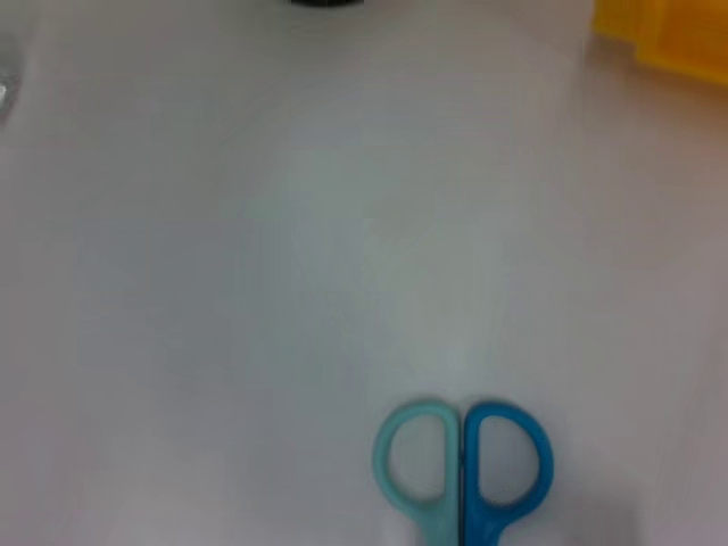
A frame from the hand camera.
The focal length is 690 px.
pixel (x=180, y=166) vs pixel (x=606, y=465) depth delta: 1.3 inches
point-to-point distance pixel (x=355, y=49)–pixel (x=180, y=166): 2.8 inches
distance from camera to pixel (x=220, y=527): 8.6 inches
